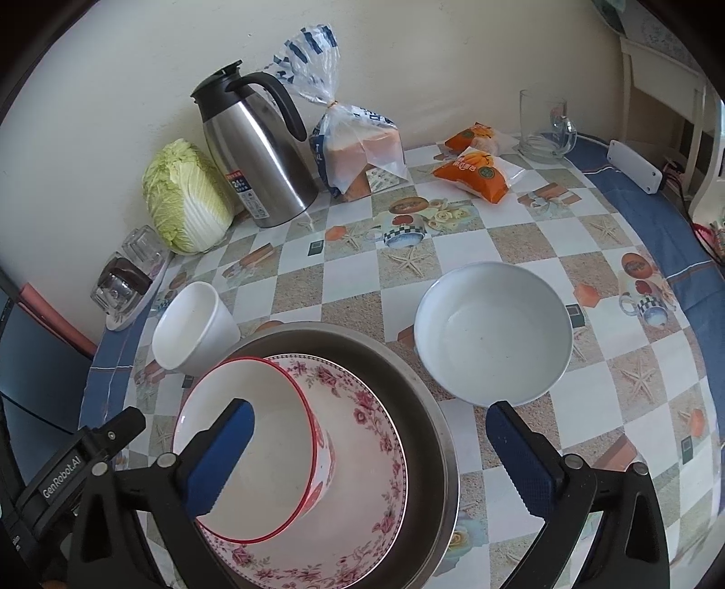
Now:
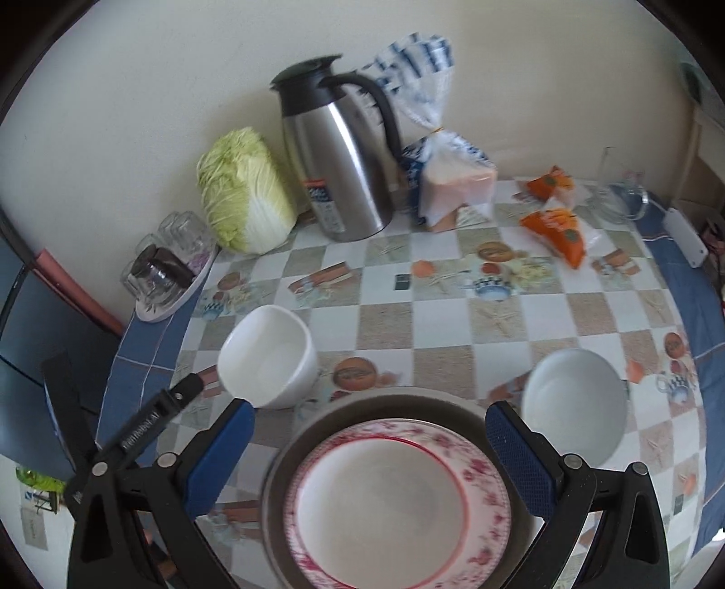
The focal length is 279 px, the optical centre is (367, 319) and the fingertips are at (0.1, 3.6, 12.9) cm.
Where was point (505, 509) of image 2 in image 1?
[399, 452]
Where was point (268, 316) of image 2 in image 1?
[191, 292]
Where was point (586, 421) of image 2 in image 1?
[518, 343]
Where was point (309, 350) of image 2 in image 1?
[220, 314]
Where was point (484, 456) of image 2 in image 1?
[364, 385]
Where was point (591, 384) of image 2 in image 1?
[519, 304]
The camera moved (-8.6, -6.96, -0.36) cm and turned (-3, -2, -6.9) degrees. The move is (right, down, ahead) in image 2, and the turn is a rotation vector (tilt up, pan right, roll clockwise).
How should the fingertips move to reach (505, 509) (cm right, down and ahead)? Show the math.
In image 1: (399, 452)
Lens distortion: too large to triangulate
Estimated depth ≈ 15.2 cm
Right of the camera ≈ 10.2 cm
Down from the camera ≈ 14.1 cm
From the fingertips = (right, down, depth) − fingertips = (10.2, 14.1, 15.2) − (0.1, 3.6, 12.9) = (10.1, 10.5, 2.3) cm
Between the fingers? no
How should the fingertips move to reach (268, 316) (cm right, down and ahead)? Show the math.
In image 1: (191, 292)
Lens distortion: too large to triangulate
Estimated depth ≈ 30.9 cm
Right of the camera ≈ -11.4 cm
Down from the camera ≈ -0.4 cm
From the fingertips = (right, down, depth) − fingertips = (-11.4, -0.4, 30.9) − (0.1, 3.6, 12.9) = (-11.5, -4.0, 18.0) cm
Between the fingers? no
